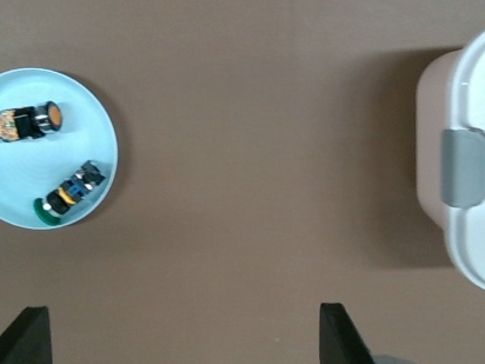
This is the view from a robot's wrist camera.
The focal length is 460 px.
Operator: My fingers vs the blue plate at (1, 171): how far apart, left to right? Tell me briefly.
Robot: About 244 millimeters left.
